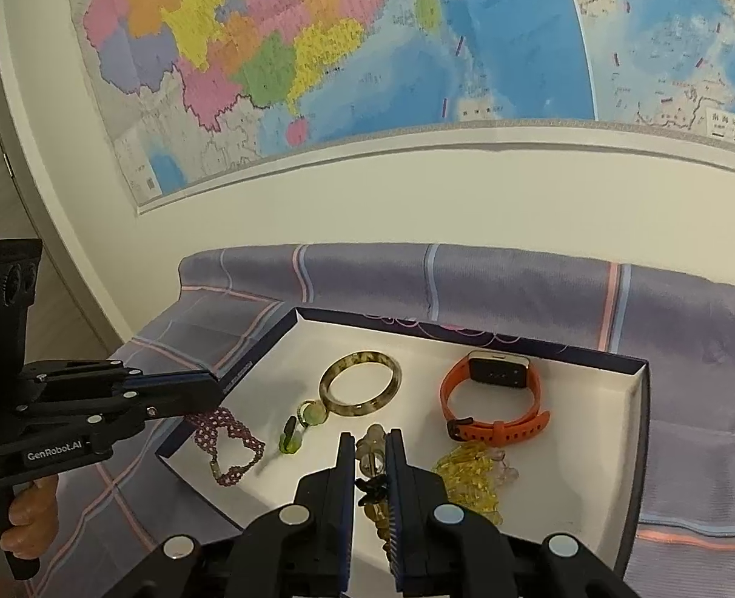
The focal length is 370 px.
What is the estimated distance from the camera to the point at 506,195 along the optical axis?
11.17 inches

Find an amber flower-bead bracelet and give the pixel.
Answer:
(372, 467)

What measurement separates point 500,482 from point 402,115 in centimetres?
28.4

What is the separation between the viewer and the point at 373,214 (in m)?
0.371

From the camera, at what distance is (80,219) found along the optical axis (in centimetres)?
95.2

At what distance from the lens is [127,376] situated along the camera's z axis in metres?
0.178

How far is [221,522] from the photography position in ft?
0.664

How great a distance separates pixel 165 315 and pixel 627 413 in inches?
22.14

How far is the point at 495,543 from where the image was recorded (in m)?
0.063

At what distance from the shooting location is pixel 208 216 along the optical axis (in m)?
0.533

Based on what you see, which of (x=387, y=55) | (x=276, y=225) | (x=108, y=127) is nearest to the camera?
(x=387, y=55)

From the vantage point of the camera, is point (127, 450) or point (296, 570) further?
point (127, 450)

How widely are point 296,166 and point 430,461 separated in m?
0.324

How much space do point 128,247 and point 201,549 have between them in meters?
0.965

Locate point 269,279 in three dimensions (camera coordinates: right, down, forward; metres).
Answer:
(-0.128, -0.027, 0.478)

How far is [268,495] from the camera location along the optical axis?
8.41 inches

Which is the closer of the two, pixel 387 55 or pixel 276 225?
pixel 387 55

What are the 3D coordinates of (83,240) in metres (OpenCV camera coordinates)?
(-1.015, -0.254, 1.045)
